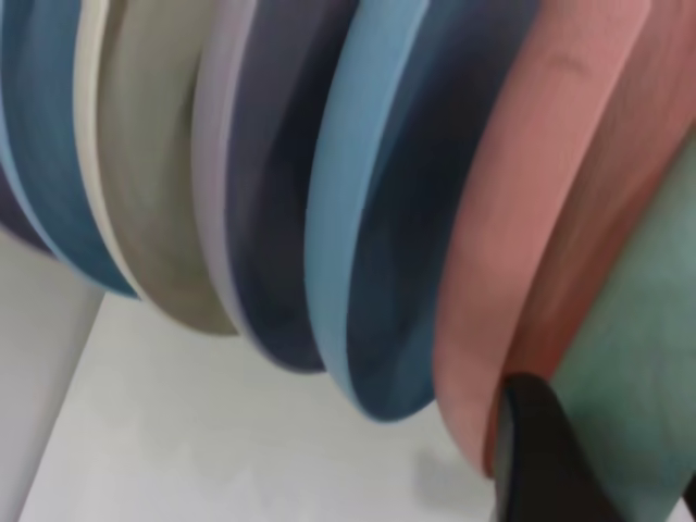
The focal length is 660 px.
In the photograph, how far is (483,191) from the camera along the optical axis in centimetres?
13.0

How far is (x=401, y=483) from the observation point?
0.33 meters

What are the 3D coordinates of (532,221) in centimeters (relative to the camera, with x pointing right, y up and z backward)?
(3.2, 0.9, -12.2)

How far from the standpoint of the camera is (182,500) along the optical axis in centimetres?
37.7

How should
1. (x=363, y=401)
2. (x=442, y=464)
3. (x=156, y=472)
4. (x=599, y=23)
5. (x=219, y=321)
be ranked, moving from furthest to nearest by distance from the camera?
(x=156, y=472) > (x=442, y=464) > (x=219, y=321) > (x=363, y=401) > (x=599, y=23)

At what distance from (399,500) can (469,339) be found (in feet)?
0.72

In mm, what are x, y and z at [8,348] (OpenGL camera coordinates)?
(-186, -43, -361)

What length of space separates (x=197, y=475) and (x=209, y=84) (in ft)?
0.91

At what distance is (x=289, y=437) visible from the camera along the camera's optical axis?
358mm

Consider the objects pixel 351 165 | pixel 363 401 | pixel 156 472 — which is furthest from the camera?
pixel 156 472

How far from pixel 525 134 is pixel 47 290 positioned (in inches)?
12.45

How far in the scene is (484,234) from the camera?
0.427 feet

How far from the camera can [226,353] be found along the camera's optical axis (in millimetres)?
374

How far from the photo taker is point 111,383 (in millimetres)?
399

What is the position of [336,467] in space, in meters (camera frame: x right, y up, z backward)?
(-0.010, -0.103, -0.347)

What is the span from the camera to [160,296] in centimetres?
20.7

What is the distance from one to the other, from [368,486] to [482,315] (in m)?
0.23

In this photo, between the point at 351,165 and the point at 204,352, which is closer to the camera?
the point at 351,165

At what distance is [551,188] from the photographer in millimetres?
118

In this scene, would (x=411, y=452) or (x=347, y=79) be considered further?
(x=411, y=452)

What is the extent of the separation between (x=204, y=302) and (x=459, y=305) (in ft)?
0.37

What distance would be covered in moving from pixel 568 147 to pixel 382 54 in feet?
0.13

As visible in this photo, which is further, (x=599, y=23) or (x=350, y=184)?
(x=350, y=184)
